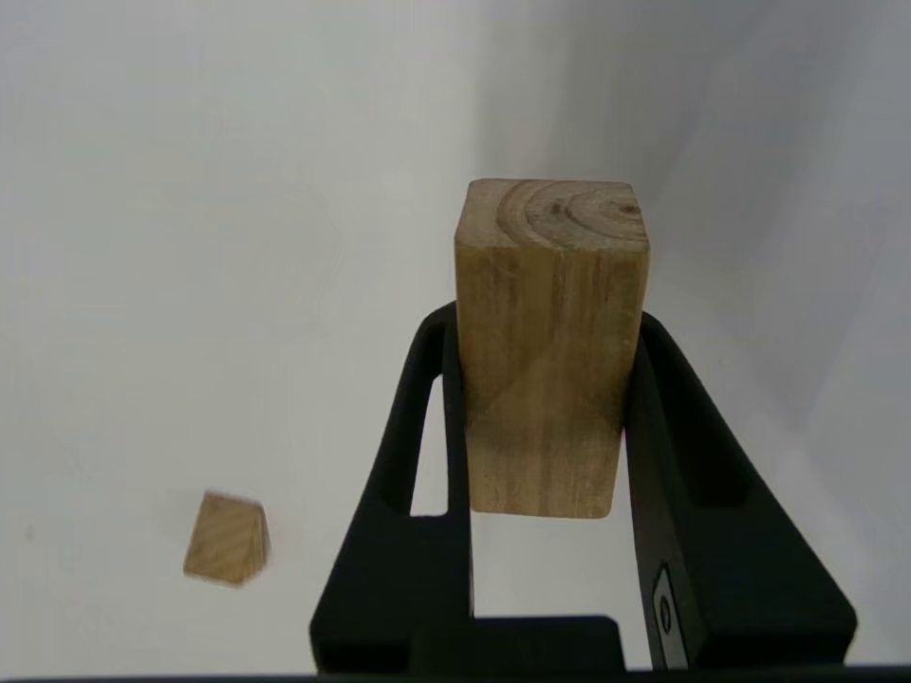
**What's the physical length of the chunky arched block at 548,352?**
Somewhere around 2.5 inches.

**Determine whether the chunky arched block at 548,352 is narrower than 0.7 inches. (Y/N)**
N

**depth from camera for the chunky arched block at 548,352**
Maybe 4.0 inches.

